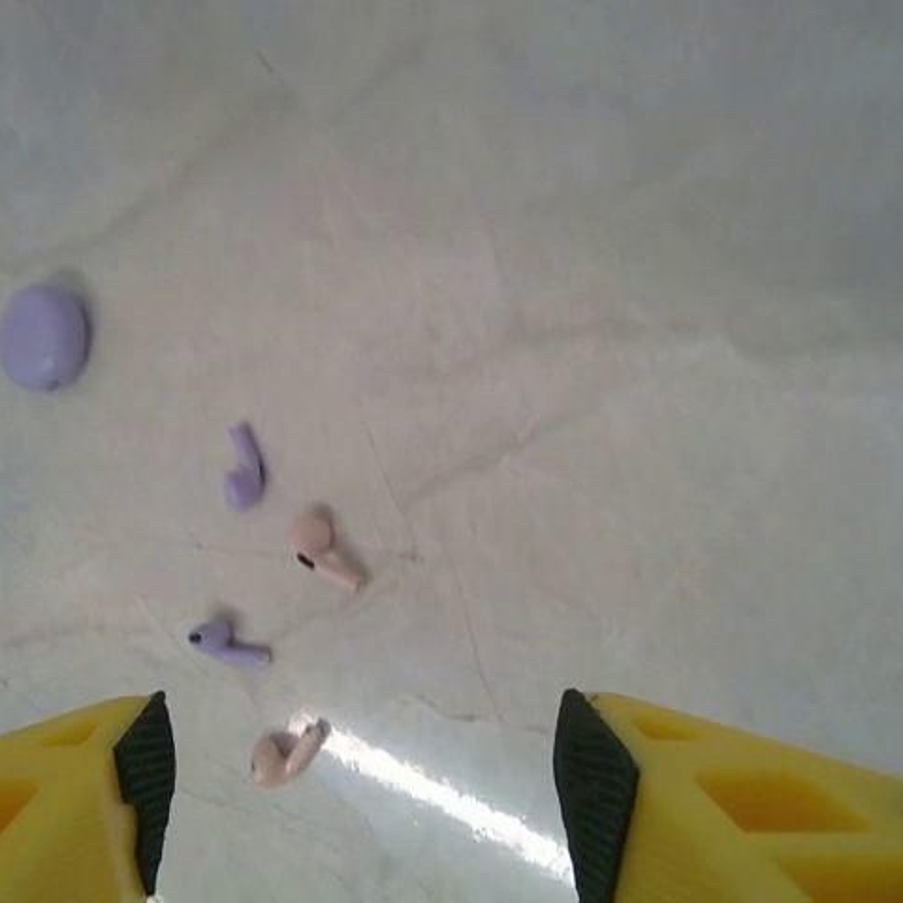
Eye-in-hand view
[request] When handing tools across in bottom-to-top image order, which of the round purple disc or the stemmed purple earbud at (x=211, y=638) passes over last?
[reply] the round purple disc
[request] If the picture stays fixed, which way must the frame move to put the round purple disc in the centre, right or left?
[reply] left
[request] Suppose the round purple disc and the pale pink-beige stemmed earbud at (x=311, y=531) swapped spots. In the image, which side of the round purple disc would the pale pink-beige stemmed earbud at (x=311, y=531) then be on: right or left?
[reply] left
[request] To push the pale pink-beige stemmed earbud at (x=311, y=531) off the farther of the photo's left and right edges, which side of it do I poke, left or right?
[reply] left
